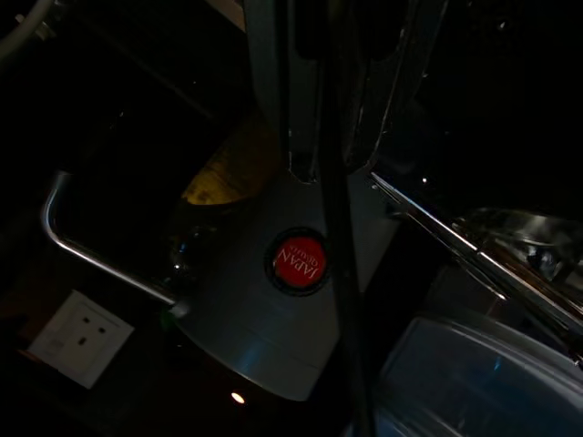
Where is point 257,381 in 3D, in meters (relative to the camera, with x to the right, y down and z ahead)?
(-0.022, 0.104, 0.236)

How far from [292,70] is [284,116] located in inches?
0.41

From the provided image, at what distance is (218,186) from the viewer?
387mm

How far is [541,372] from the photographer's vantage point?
10.99 inches

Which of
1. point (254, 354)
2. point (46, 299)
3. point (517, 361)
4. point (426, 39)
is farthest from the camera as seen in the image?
point (46, 299)

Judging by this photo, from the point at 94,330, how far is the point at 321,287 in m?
0.302

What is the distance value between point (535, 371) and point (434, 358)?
0.266ft

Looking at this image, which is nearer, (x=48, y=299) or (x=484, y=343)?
(x=484, y=343)

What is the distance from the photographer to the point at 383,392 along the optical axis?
34.5 cm

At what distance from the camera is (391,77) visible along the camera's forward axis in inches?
2.70

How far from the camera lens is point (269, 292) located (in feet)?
0.775

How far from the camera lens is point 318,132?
76 millimetres

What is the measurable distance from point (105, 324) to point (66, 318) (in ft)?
0.139

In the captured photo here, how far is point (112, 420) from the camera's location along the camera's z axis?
40.9 cm

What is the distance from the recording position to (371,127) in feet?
0.252

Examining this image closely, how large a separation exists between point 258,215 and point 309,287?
0.060 meters

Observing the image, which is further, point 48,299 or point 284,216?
point 48,299

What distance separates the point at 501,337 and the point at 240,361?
22.3 centimetres

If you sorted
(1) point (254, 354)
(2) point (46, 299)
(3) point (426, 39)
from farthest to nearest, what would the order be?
(2) point (46, 299) → (1) point (254, 354) → (3) point (426, 39)

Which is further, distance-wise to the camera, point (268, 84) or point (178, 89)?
point (178, 89)

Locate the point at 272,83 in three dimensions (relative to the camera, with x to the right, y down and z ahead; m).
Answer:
(-0.003, -0.027, 0.071)

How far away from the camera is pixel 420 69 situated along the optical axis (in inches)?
2.67

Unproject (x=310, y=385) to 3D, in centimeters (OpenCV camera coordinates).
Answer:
(1.4, 11.3, 25.0)
